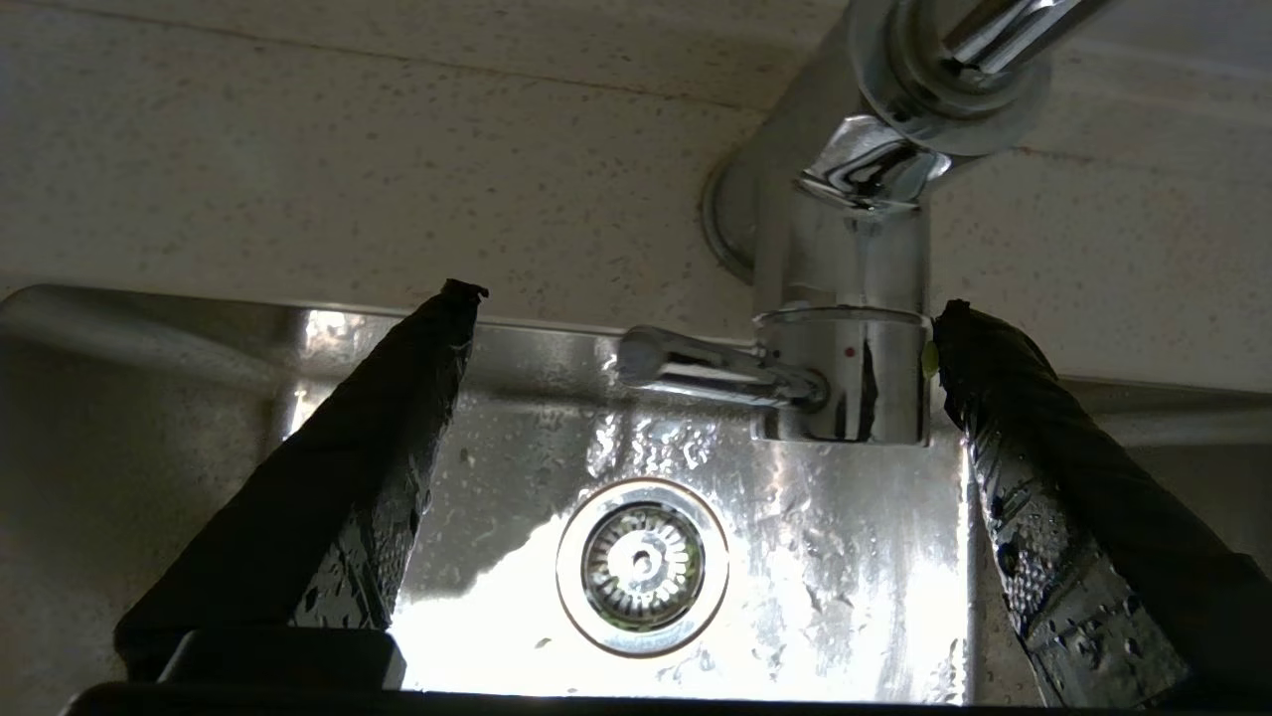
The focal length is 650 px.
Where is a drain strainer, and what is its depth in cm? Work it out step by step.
Location: (642, 560)
Endpoints: (642, 479), (642, 654)
Apparent size = 654 − 479 = 175 px
Real size ≈ 11.6 cm
Distance from the camera = focal length × real size / apparent size = 650 × 11.6 / 175 = 43.1 cm
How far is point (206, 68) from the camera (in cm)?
21.8
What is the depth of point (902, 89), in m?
0.137
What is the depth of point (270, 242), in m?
0.219
